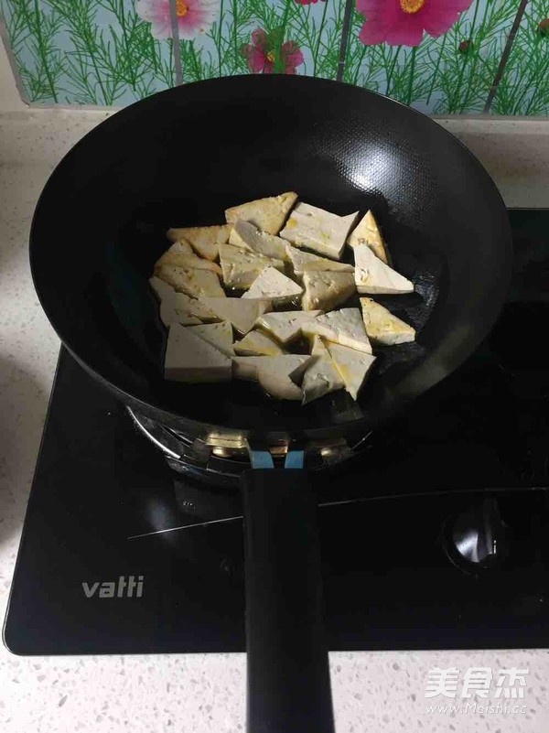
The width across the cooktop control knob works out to 0.042 meters.
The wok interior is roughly 0.334 meters across.
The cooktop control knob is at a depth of 0.596 meters.
